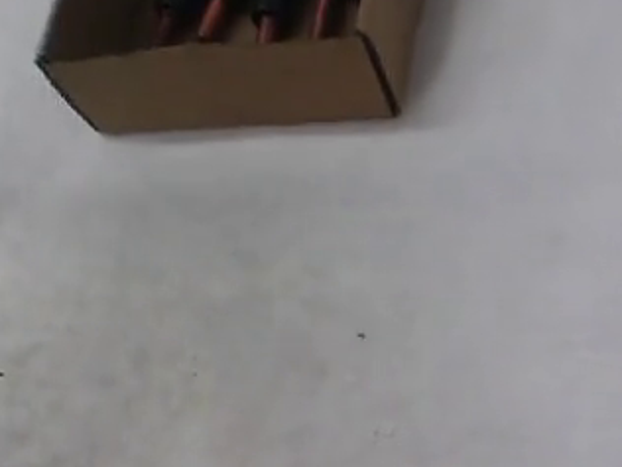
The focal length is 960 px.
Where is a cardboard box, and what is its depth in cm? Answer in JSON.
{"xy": [130, 85], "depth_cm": 39.7}
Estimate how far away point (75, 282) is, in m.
0.406
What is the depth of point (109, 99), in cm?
40.6
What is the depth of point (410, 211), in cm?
37.2
